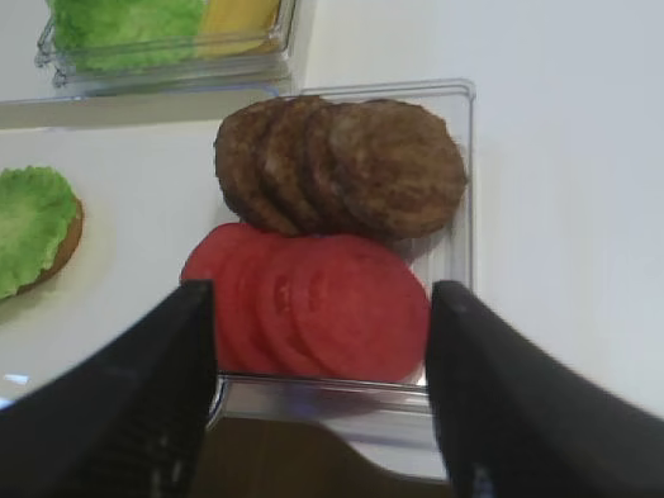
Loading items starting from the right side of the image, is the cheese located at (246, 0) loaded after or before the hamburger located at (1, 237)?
before
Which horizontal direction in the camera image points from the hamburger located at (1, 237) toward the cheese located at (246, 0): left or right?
right
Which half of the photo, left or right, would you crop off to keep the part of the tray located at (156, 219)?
right
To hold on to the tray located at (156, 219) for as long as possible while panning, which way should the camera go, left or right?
left
